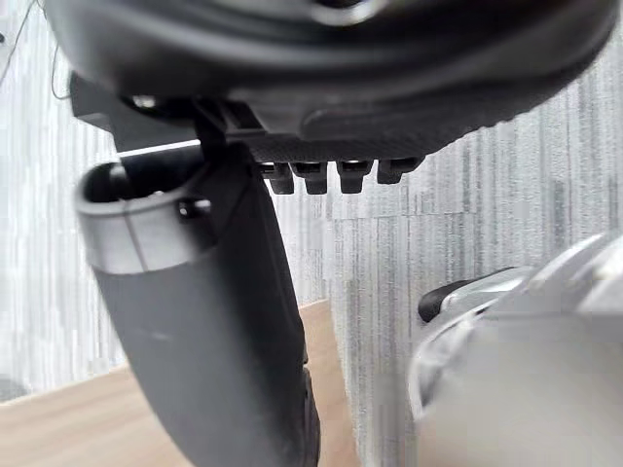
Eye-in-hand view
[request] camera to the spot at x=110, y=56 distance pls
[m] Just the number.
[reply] 0.044
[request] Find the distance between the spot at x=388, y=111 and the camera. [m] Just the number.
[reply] 0.051
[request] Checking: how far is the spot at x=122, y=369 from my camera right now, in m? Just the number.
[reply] 0.240
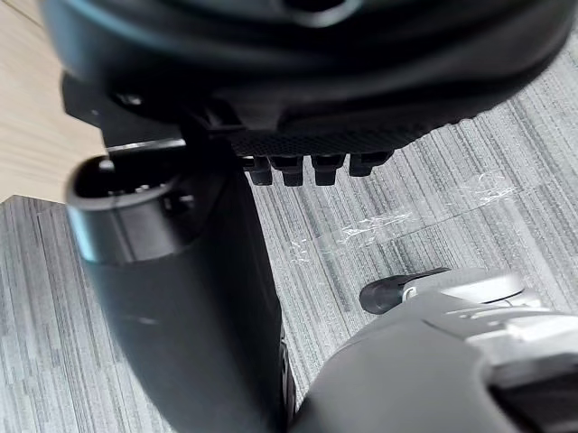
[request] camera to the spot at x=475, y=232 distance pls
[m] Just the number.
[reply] 0.541
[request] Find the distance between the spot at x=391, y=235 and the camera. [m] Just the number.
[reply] 0.586
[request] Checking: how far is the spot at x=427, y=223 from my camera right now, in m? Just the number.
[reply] 0.567
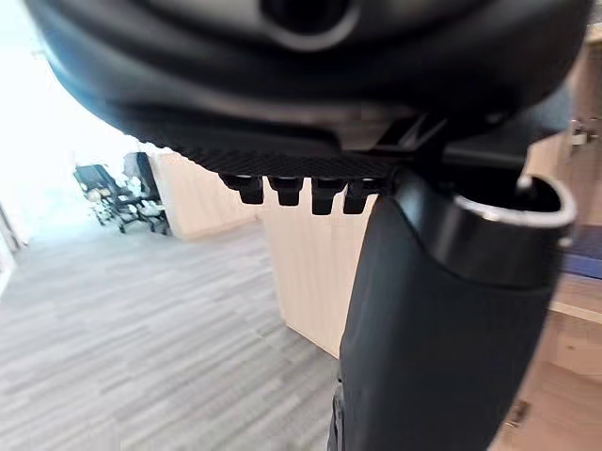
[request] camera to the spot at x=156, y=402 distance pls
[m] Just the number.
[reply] 0.948
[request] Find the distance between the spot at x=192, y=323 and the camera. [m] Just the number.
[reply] 1.388
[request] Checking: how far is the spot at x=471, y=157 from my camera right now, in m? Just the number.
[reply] 0.050
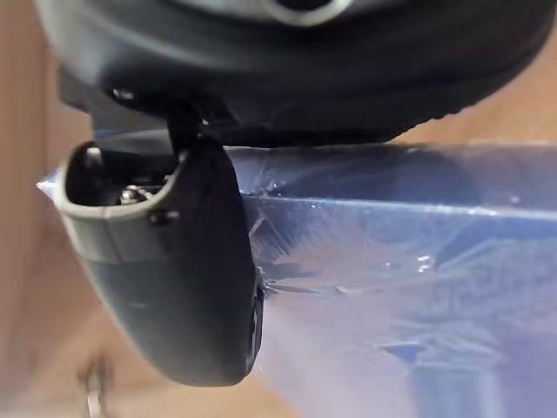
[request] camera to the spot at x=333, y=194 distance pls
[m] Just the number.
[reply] 0.069
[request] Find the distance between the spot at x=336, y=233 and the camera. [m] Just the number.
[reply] 0.074
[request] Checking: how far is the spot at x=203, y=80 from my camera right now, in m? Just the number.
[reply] 0.044
